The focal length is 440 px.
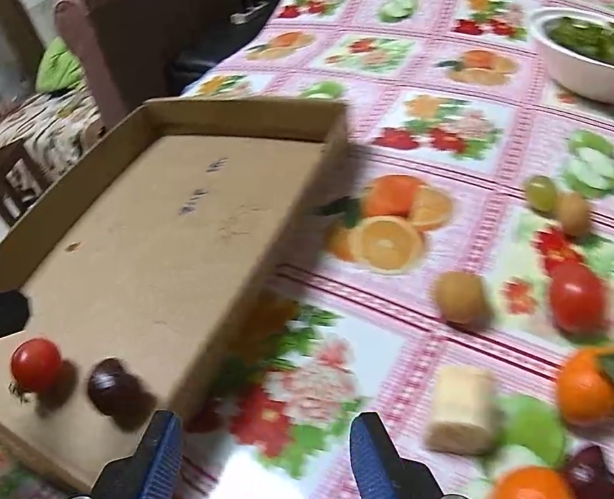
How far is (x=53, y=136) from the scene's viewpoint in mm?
1630

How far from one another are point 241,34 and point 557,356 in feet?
4.971

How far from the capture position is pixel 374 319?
0.726 ft

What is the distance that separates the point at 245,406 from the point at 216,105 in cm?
26.0

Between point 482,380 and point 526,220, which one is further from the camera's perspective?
point 526,220

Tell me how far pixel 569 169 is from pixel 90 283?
0.345m

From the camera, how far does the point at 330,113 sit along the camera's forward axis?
1.056ft

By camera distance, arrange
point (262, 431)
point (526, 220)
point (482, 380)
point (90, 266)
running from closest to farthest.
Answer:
point (482, 380) < point (262, 431) < point (526, 220) < point (90, 266)

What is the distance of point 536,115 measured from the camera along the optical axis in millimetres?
326

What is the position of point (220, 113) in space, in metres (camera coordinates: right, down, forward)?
(-0.071, -0.119, 0.364)

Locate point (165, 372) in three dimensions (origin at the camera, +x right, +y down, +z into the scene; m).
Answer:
(-0.072, 0.063, 0.212)

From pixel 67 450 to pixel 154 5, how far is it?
4.803ft

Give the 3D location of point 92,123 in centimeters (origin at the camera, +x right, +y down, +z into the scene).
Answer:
(-81.1, -51.6, 153.0)

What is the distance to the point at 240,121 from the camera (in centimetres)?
36.2

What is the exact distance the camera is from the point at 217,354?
19.7 cm

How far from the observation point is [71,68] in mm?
2076

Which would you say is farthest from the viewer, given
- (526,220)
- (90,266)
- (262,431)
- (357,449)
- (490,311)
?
(90,266)

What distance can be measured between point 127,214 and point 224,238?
9.7 centimetres

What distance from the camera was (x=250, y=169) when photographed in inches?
13.00

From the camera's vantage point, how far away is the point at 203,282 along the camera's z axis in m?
0.253

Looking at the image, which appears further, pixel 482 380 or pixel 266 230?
pixel 266 230

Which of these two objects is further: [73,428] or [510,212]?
[510,212]

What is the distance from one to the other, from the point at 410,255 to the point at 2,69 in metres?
3.410
